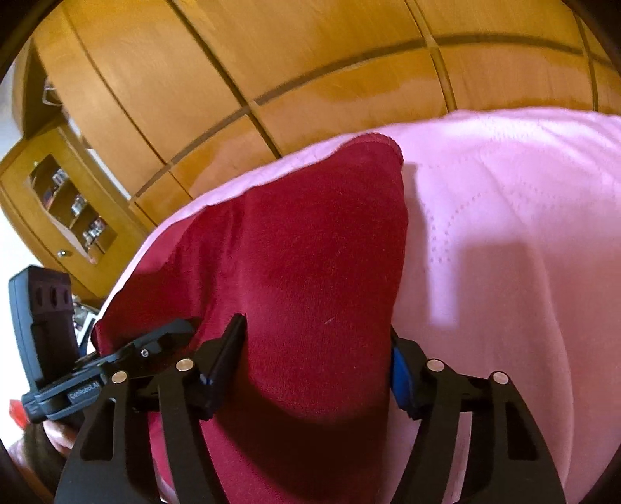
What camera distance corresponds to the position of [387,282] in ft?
0.38

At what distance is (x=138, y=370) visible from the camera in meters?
0.11

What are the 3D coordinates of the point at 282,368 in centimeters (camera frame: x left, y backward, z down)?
(1.1, -8.8, 4.2)

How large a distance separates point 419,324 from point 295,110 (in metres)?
0.45

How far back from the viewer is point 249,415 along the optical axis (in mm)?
78

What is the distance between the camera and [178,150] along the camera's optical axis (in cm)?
55.3

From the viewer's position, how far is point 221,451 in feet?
0.23

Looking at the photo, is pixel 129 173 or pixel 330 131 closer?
pixel 330 131

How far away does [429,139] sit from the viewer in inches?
10.02

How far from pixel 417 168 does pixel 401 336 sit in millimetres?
182

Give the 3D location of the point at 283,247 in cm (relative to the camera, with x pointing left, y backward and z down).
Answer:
(1.4, -12.2, -0.6)

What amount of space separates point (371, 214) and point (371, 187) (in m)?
0.03

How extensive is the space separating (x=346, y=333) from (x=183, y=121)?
636 mm

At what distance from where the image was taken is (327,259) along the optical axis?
113 mm

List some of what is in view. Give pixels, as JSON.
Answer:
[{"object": "wooden cabinet", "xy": [66, 217]}]

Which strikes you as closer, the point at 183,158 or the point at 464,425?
the point at 464,425

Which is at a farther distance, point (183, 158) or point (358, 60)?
point (183, 158)

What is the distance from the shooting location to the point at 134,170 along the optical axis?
2.160 ft
